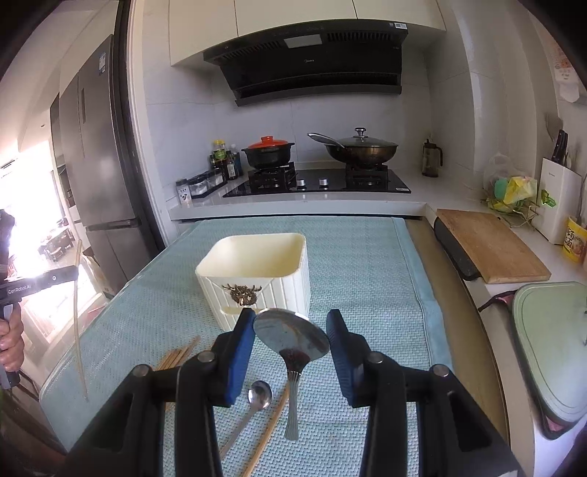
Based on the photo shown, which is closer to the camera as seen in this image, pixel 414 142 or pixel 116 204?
pixel 116 204

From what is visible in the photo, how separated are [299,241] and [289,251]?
3.0 centimetres

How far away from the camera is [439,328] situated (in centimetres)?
30.6

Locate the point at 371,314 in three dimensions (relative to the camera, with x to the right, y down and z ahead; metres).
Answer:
(0.140, 0.104, 0.359)

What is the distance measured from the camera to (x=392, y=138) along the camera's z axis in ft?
3.339

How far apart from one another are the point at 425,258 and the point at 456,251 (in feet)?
0.305

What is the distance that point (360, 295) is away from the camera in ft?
1.357

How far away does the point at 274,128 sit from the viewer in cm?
114.9

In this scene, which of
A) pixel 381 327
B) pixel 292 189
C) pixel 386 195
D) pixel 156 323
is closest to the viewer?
pixel 381 327

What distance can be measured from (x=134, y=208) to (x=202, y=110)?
669 millimetres

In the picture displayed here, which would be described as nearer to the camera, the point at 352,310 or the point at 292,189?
the point at 352,310

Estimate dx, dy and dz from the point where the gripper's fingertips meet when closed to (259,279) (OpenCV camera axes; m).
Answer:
(-0.040, -0.003, 0.164)

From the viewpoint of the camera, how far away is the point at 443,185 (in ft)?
2.629

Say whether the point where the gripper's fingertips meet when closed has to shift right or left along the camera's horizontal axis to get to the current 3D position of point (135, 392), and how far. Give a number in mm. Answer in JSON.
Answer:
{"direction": "left", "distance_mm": 49}

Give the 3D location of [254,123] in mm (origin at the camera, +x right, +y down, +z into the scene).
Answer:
(-208, -763, 1154)

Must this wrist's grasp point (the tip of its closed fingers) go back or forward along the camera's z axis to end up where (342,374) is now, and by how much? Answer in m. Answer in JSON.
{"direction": "back", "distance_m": 0.053}

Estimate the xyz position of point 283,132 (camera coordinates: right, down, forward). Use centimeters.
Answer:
(-3.9, -69.3, 115.1)

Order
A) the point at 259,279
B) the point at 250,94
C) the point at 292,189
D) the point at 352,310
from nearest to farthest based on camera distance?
the point at 259,279, the point at 352,310, the point at 292,189, the point at 250,94

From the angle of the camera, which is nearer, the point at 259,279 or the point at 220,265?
the point at 259,279

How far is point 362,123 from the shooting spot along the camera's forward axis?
1.023 m

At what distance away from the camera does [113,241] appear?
3.507ft

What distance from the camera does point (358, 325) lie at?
351mm

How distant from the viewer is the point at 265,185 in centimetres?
97.1

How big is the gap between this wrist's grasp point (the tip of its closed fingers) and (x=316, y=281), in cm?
34.3

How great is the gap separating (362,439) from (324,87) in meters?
1.273

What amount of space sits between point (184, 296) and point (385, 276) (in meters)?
0.449

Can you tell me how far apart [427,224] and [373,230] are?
210 millimetres
